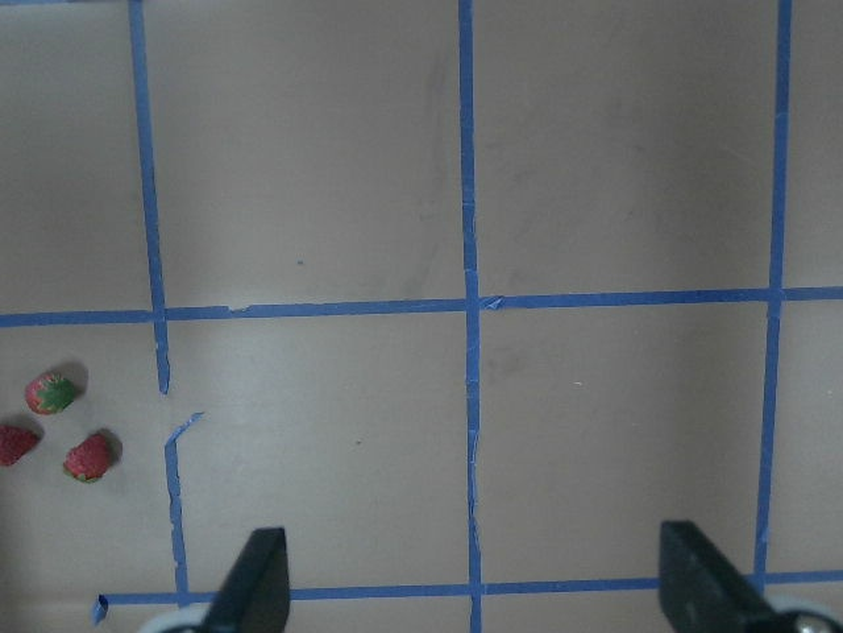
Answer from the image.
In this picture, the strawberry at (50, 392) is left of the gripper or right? Going by the photo, left.
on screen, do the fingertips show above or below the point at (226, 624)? The fingertips appear above the point at (226, 624) in the frame.
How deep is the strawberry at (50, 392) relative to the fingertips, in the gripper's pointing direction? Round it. 0.29 m ahead.
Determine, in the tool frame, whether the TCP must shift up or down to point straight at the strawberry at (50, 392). It's down in the gripper's frame.
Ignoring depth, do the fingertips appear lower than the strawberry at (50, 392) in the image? Yes.
